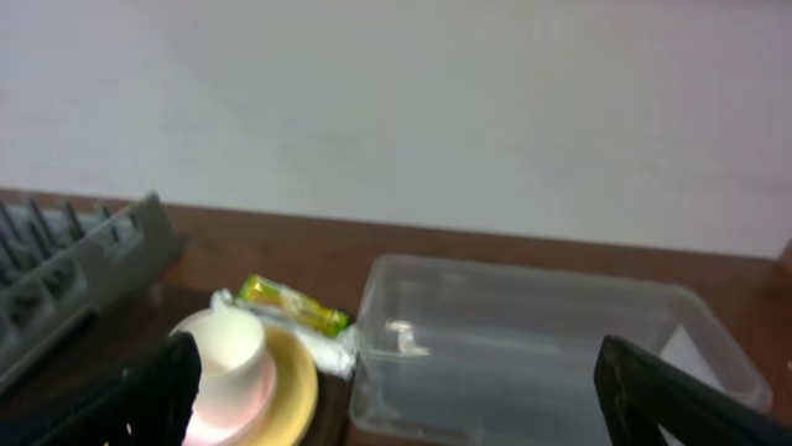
Suppose a half-photo thumbnail must include the white cup at 227,330. Which half, left or right, should it show? -> Left
Shifting the gripper to the camera's right: is that moving closer to the white cup at 227,330? -> No
